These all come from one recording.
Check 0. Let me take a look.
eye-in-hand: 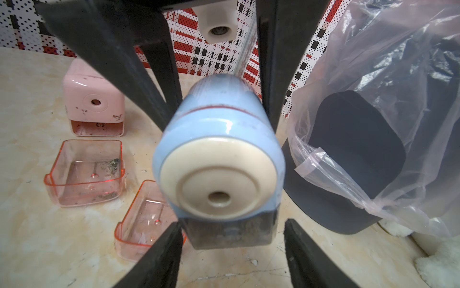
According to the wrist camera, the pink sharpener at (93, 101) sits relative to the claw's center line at 1.7 inches up.
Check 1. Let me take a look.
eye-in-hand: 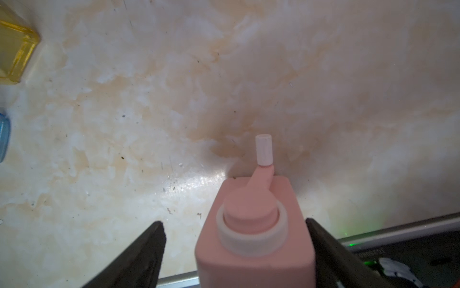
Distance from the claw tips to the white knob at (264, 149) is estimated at 2.2 inches.
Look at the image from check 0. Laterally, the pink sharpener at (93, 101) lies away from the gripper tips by 6.5 inches left.
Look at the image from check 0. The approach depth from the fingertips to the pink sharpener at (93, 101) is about 4.9 inches.
